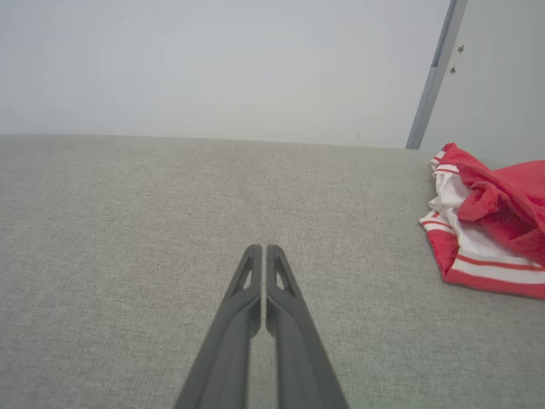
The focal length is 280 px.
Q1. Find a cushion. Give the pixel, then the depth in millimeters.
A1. not in view

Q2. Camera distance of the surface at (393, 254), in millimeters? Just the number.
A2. 231

